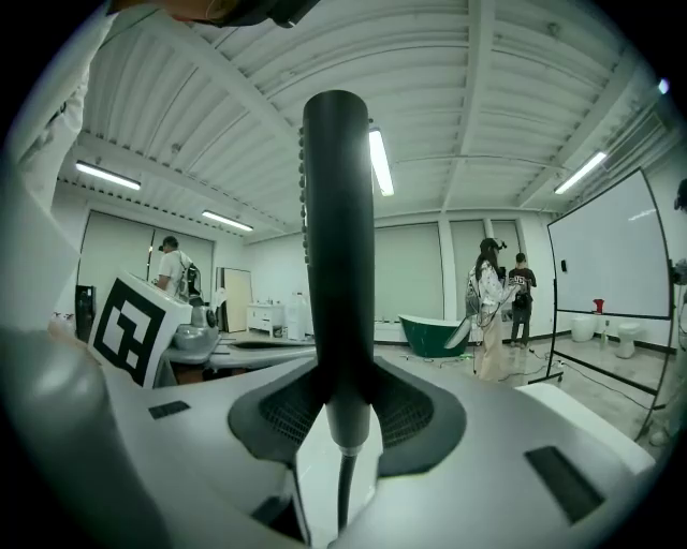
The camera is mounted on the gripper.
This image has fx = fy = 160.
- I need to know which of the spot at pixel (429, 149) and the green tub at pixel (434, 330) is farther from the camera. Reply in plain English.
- In terms of distance to the camera, between the spot at pixel (429, 149) and the green tub at pixel (434, 330) the larger belongs to the green tub at pixel (434, 330).
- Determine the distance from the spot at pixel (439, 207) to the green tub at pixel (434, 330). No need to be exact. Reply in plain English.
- Measured point to point, the spot at pixel (439, 207) and the green tub at pixel (434, 330) are 2.8 meters apart.
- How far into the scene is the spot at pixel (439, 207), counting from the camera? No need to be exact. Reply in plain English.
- The estimated depth of the spot at pixel (439, 207) from the camera is 3.4 meters.
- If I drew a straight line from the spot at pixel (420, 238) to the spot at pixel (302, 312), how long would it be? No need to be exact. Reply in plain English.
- The spot at pixel (420, 238) and the spot at pixel (302, 312) sit about 3.8 meters from each other.
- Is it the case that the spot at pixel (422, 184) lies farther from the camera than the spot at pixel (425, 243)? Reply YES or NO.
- NO
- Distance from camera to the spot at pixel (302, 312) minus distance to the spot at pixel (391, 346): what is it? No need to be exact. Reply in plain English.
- The camera's distance to the spot at pixel (302, 312) is greater than its distance to the spot at pixel (391, 346) by 1.0 meters.
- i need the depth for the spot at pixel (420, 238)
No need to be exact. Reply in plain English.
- The spot at pixel (420, 238) appears at a camera distance of 3.8 meters.
